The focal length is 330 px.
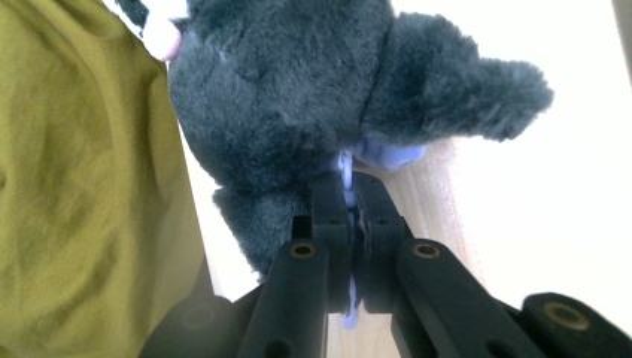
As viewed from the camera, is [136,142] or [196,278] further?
[196,278]

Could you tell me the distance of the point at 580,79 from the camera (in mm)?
98

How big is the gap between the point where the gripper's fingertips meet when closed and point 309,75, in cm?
4.2

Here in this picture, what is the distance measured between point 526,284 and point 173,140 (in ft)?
0.654

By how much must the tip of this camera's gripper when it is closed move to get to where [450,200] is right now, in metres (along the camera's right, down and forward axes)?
(0.040, 0.001, 0.004)

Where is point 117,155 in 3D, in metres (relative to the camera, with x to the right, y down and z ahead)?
(-0.120, -0.014, 0.195)

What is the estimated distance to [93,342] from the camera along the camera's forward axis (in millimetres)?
216

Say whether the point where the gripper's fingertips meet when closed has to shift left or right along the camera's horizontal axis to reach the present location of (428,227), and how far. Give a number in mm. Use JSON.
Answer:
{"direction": "right", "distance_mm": 33}

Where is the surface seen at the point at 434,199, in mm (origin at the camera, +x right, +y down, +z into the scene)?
(43, 7, 118)

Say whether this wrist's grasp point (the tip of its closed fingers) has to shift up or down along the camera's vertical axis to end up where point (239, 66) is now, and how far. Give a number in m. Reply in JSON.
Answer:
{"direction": "up", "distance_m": 0.034}

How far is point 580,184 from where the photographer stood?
103mm

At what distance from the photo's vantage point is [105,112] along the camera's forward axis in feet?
0.680

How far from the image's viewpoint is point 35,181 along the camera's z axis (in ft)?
0.621

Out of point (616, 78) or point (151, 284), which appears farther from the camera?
point (151, 284)

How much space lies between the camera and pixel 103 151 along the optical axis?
8.09 inches

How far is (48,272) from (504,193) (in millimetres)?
257

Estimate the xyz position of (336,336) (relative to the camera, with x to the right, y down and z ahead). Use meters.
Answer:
(0.008, 0.062, 0.127)

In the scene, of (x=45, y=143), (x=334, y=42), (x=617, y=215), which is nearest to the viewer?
(x=334, y=42)

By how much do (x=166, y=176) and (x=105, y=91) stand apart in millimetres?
61

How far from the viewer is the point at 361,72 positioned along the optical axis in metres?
0.082

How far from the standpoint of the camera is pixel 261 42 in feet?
0.288

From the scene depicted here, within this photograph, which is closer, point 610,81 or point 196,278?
point 610,81

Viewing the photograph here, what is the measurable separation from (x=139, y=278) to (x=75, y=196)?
0.213 feet

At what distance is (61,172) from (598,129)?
0.261 m

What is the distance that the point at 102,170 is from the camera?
20.4cm

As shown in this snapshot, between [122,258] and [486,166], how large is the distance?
0.207m

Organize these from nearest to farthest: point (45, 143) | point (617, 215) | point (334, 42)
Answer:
point (334, 42)
point (617, 215)
point (45, 143)
